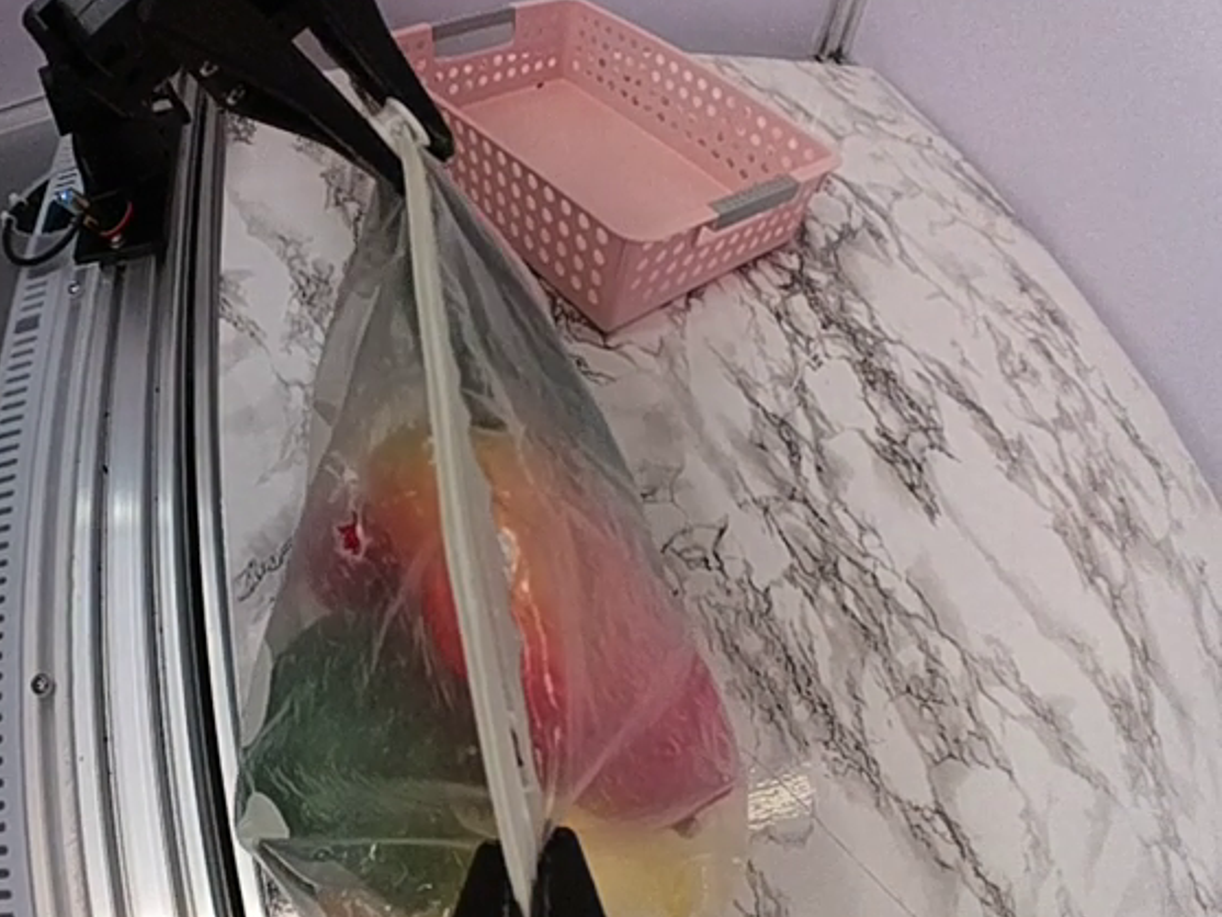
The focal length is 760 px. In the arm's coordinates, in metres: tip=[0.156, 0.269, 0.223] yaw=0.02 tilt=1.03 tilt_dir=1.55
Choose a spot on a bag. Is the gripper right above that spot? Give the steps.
Bag: at (483, 670)
Where the gripper would land: (467, 905)
Error right in the image ≈ -0.005 m (as if seen from straight overhead; perspective puts the point's pixel right of the landing spot)
Error up in the image ≈ 0.024 m
Image right, in the arm's axes = (cos(yaw), sin(yaw)) = (cos(0.02), sin(0.02)) = (1.000, 0.020)
Image up, in the arm's axes = (-sin(yaw), cos(yaw)) = (-0.020, 1.000)
Move = error right · image right + error up · image up = -0.005 · (1.000, 0.020) + 0.024 · (-0.020, 1.000) = (-0.005, 0.024) m
New position = tip + move = (0.156, 0.269) + (-0.005, 0.024) = (0.151, 0.293) m
Length of the move = √((-0.005)² + 0.024²) = 0.025 m
Lined up (within 0.02 m)? 0.025 ≥ 0.02, so no
